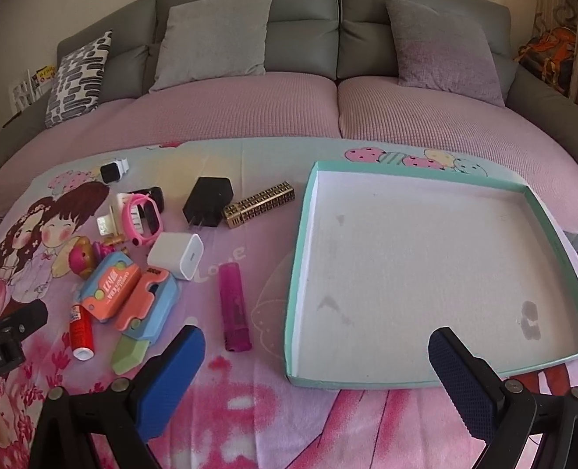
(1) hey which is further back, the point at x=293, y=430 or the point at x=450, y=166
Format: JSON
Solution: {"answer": "point at x=450, y=166"}
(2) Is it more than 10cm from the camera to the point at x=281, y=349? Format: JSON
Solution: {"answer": true}
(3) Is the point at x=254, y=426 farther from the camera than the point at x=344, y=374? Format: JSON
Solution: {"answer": false}
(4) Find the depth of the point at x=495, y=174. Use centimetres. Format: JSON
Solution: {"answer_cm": 33}
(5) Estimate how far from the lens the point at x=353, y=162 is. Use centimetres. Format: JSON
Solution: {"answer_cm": 29}
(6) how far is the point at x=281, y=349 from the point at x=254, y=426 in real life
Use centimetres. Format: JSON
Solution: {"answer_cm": 6}
